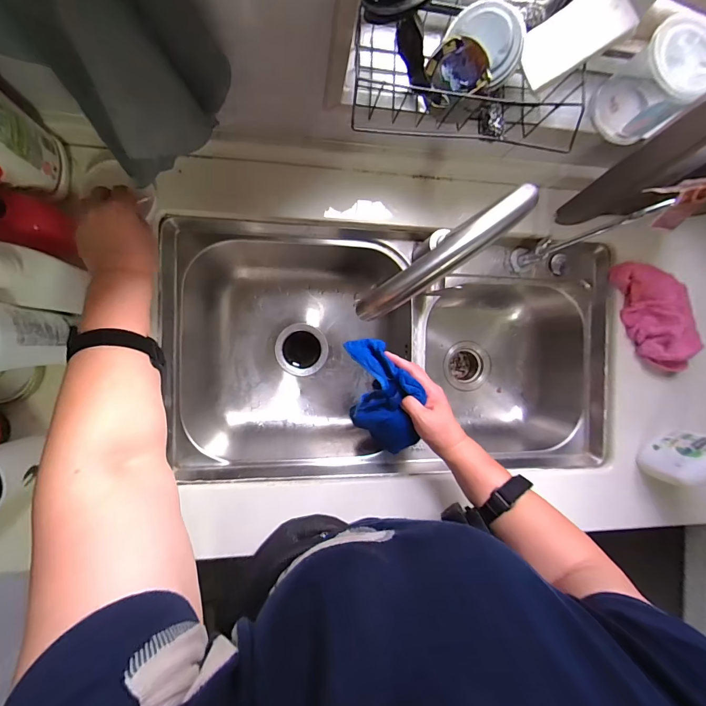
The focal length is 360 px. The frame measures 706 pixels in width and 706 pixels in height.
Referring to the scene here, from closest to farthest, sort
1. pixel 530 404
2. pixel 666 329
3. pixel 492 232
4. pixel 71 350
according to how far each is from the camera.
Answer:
pixel 492 232 → pixel 71 350 → pixel 666 329 → pixel 530 404

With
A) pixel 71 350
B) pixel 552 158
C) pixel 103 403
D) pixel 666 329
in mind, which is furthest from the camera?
pixel 666 329

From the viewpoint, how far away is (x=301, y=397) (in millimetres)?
757

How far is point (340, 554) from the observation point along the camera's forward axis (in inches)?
11.04

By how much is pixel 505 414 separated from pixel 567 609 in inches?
21.00

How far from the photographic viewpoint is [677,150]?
0.378 metres

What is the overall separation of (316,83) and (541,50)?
24.2 cm

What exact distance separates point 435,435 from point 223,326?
470 millimetres

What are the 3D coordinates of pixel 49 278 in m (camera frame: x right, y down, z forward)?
(-0.330, -0.082, 0.392)

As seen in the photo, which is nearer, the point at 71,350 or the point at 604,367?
the point at 71,350

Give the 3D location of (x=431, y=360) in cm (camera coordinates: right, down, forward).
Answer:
(17.5, 1.6, 80.2)

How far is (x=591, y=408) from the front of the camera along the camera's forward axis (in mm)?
646

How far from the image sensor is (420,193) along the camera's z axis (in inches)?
22.03

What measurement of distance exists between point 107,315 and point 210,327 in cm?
33.9

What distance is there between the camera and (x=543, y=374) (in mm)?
745

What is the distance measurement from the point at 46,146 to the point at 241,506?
20.68 inches

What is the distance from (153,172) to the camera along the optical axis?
0.387m

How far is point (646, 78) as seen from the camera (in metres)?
0.384

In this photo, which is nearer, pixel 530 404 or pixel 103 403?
pixel 103 403

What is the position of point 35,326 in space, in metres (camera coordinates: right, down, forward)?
(-0.339, -0.028, 0.385)

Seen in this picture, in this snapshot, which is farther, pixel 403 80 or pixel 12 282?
pixel 403 80

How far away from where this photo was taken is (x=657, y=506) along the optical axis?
2.042ft

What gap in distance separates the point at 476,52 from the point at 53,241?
1.675 ft
